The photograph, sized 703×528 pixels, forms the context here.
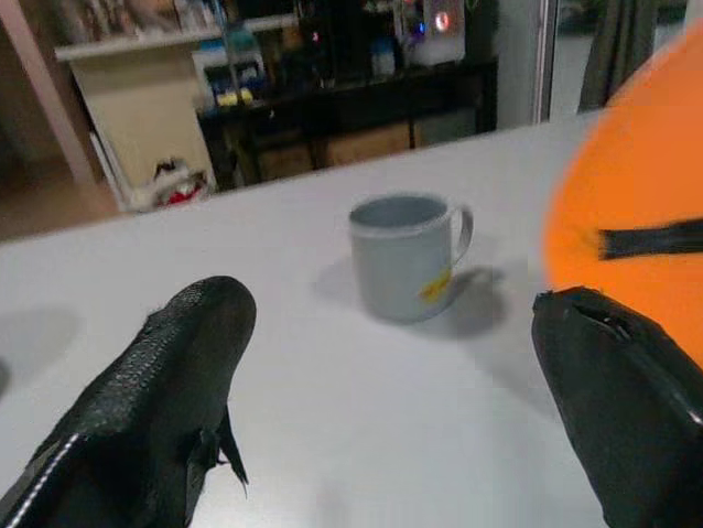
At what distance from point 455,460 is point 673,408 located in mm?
199

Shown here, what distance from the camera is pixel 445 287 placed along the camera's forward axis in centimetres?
35.2

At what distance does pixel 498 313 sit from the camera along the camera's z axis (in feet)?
1.13

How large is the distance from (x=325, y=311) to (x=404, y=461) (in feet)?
0.53

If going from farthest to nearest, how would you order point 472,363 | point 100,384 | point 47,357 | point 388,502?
point 47,357, point 472,363, point 388,502, point 100,384

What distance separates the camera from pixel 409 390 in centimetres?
28.8

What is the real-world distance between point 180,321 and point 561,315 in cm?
7.2

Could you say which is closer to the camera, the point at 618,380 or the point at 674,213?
the point at 618,380

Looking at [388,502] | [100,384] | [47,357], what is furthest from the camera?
[47,357]

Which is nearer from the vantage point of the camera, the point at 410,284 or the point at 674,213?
the point at 674,213

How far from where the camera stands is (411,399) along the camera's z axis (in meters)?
0.28

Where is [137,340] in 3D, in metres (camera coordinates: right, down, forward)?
(-0.034, 0.012, 0.071)

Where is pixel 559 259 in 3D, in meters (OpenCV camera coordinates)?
(0.114, -0.002, 0.246)

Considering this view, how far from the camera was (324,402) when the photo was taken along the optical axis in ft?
0.95

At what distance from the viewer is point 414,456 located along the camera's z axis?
0.24 meters

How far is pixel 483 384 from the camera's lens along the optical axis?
0.28m

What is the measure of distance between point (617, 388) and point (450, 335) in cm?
26.3

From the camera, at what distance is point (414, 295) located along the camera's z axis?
34.0 cm

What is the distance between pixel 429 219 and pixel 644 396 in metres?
0.30

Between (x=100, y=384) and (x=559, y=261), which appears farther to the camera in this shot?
(x=559, y=261)

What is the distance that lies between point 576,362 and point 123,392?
2.95 inches

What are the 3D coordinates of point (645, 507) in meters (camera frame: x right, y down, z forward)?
(0.042, 0.035, 0.065)

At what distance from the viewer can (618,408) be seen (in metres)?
0.07
